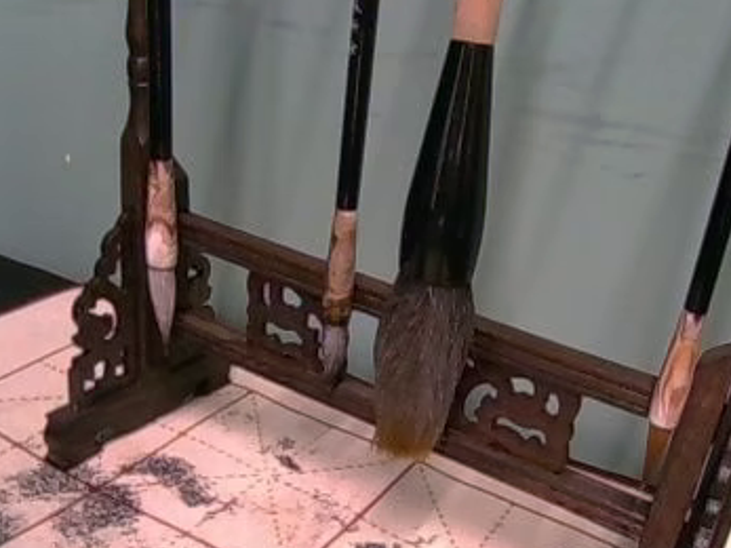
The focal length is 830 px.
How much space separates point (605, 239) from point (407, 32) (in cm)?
13.3

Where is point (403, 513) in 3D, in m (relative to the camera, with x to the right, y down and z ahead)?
(0.017, 0.103, 0.352)

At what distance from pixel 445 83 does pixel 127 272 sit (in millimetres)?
184

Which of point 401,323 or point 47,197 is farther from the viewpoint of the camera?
point 47,197

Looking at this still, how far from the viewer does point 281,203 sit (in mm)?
458

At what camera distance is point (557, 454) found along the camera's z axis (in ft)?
0.929

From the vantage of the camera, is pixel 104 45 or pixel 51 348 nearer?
pixel 51 348

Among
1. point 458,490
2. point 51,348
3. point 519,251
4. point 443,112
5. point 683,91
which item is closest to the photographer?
point 443,112

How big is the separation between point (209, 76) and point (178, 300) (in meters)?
0.146

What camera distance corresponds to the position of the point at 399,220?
423 mm

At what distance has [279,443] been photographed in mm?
392

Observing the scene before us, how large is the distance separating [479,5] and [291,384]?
0.566ft

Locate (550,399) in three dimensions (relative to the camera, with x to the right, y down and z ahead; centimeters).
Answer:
(6.7, 4.5, 29.2)

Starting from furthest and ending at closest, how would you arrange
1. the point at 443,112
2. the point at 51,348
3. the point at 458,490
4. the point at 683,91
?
the point at 51,348 → the point at 458,490 → the point at 683,91 → the point at 443,112

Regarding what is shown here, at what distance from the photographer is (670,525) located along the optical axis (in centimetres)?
25.2

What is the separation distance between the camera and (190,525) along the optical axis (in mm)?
334

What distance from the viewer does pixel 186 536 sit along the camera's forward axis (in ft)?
1.079

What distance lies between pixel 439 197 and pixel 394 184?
16.8 centimetres

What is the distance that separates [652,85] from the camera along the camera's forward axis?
1.126ft

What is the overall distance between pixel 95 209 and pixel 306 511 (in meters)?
0.269

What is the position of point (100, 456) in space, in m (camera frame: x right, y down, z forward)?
(-0.118, 0.082, 0.374)

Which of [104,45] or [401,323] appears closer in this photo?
[401,323]

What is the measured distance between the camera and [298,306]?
0.335 meters
